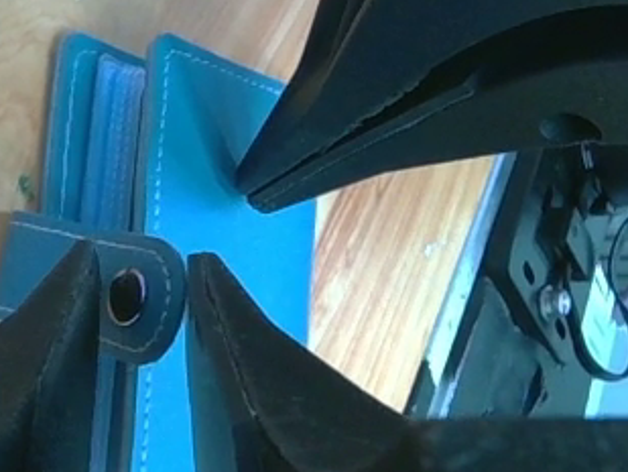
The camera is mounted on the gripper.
Camera-to-spot at 470,220 range? Give it in mm.
339

Camera-to-spot at 27,94 range? Give it in mm.
178

Camera-to-spot at 80,165 range? Give it in mm.
183

Camera-to-spot at 275,173 range? Give it in mm.
178

Camera-to-spot at 135,180 range? Give it in mm.
175

